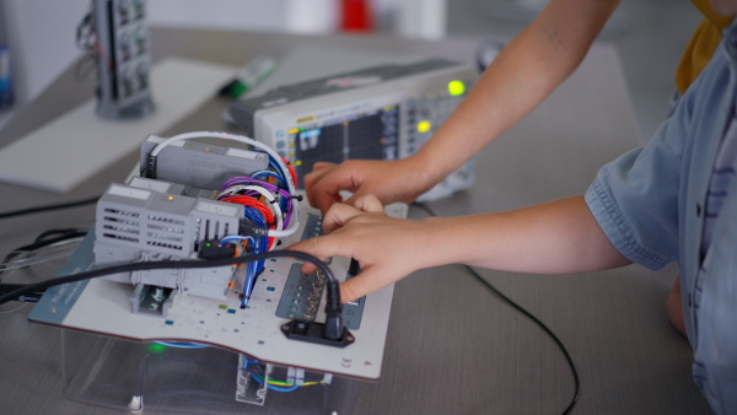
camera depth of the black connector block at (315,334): 91 centimeters
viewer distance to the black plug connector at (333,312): 90 centimeters
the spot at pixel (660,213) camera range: 94 centimeters
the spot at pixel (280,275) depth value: 98 centimeters
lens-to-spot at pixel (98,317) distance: 91 centimeters
